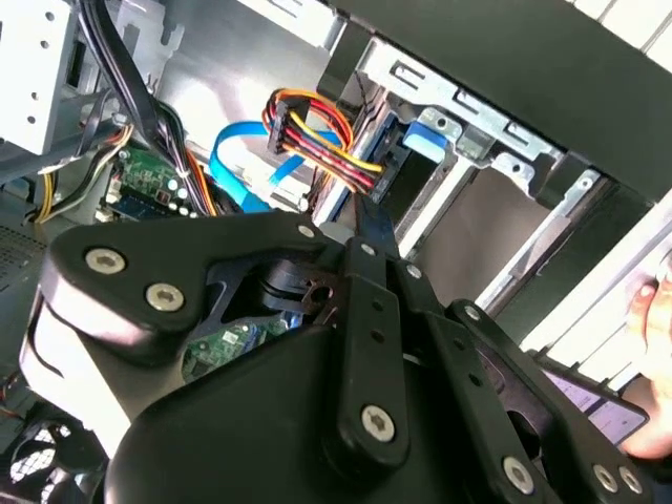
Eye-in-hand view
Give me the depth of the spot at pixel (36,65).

I'd estimate 0.153 meters.

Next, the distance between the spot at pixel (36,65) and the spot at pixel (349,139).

About 0.138 meters apart.

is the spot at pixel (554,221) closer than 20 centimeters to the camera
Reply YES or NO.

YES.

